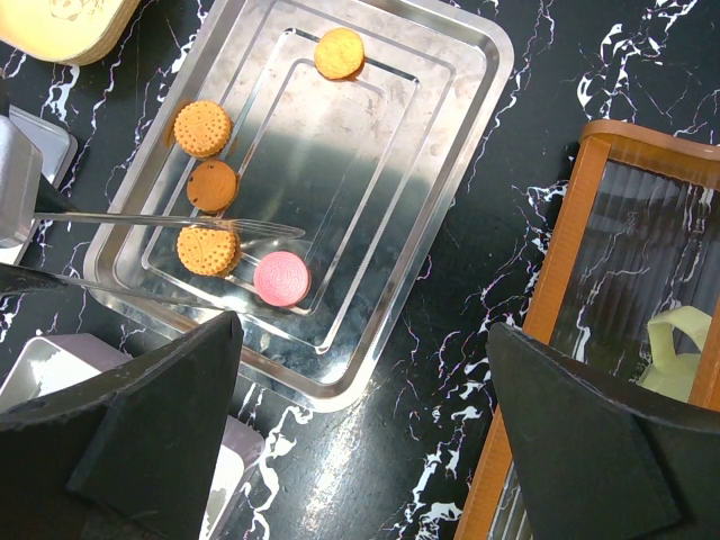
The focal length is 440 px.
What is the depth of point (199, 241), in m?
0.360
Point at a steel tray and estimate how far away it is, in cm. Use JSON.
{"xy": [356, 162], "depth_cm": 36.9}
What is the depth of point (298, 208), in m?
0.369
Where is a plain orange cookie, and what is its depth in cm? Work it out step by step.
Location: (214, 180)
Edges: (198, 208), (226, 165)
Span in pixels = √((226 - 198)² + (208 - 165)²) = 51 px
Real span ≈ 4.3 cm
Depth = focal length · real span / span in pixels = 440 · 4.3 / 51 = 37.1 cm
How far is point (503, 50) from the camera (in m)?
0.359
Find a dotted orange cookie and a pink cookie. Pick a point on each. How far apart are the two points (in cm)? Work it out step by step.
Dotted orange cookie: pixel (200, 128), depth ≈ 36.8 cm
Pink cookie: pixel (281, 278), depth ≈ 35.6 cm
Offset across the image ≈ 14.4 cm
Depth offset = 36.8 - 35.6 = 1.2 cm
Total distance = √(offset across the image² + depth offset²) = √(14.4² + 1.2²) = 14.4 cm
